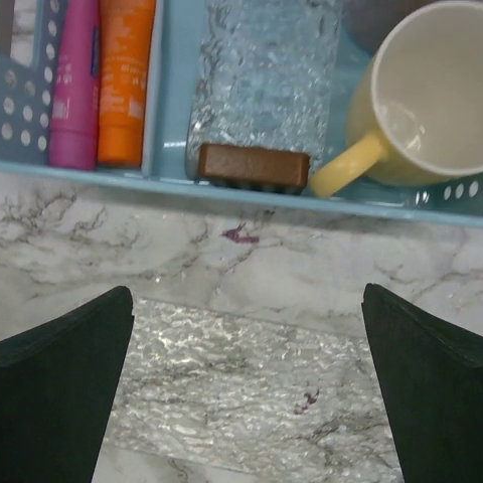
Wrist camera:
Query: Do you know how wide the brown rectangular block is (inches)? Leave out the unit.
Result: 0.9
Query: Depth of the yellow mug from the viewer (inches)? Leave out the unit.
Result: 9.5
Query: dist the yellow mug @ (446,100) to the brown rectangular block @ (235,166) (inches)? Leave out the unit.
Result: 5.5
